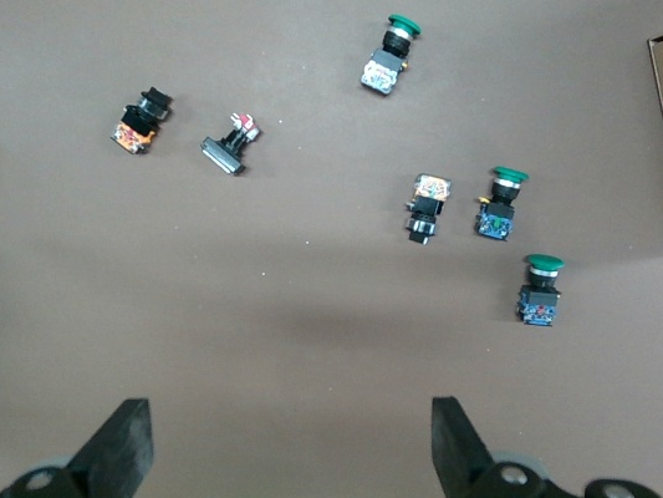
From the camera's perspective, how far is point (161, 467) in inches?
25.76

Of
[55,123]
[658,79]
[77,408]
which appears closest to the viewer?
[658,79]

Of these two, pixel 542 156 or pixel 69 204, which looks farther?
pixel 69 204

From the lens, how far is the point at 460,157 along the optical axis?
1.817ft

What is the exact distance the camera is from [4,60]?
0.563m

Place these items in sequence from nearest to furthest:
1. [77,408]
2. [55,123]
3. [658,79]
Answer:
[658,79] < [55,123] < [77,408]

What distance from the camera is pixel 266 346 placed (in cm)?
61.1

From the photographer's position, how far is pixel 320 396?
2.033 ft

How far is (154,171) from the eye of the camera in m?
0.577

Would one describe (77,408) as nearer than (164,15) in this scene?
No

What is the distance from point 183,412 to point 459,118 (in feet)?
1.668

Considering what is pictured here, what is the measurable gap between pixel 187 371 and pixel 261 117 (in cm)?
33.8

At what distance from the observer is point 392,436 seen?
62.4cm

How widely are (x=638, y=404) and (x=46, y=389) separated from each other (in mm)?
765

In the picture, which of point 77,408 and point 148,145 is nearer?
point 148,145

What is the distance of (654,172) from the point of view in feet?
1.788

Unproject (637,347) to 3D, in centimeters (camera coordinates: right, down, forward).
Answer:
(36.7, 11.9, 58.4)

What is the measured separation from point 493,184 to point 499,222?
4.6cm

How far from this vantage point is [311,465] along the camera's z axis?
2.096 ft

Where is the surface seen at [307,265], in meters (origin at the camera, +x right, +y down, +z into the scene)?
(-0.029, 0.020, 0.588)

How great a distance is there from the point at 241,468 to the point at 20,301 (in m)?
0.368

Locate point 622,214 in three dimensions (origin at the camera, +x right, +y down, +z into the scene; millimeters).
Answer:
(333, -39, 556)

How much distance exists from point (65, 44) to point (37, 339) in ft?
1.242
